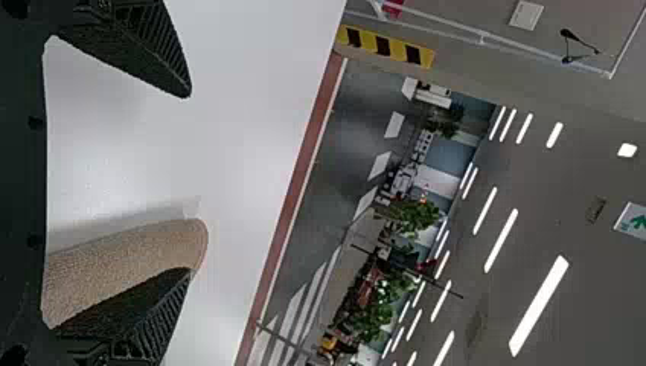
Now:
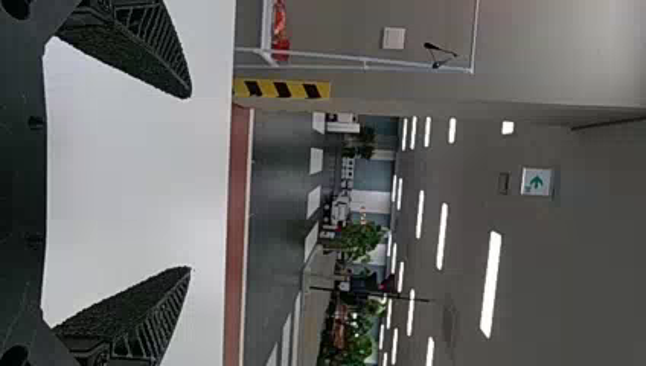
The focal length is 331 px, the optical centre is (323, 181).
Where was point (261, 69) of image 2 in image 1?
[368, 19]
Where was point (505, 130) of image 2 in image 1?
[622, 152]
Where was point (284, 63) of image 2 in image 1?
[393, 18]
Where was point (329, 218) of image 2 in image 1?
[390, 186]
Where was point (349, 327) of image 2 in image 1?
[376, 292]
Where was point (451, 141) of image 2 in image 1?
[549, 145]
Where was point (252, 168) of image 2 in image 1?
[330, 116]
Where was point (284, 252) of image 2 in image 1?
[336, 205]
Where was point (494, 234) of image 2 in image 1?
[561, 258]
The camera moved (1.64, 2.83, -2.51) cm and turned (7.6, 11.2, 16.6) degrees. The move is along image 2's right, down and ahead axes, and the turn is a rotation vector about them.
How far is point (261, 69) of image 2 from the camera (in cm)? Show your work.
Match in image 1: (368, 19)
Lens distortion: small
Without the rotation = (368, 19) rotated by (-7.6, -11.2, -16.6) degrees = (263, 73)
Disparity in y = 73 - 69 = 4 px, too small to triangulate
Depth by eye ≈ 204.7 cm
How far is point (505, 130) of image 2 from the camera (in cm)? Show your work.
Match in image 1: (622, 152)
Lens distortion: small
Without the rotation = (622, 152) rotated by (-7.6, -11.2, -16.6) degrees = (507, 133)
Disparity in y = 133 - 130 = 3 px, too small to triangulate
Depth by eye ≈ 382.8 cm
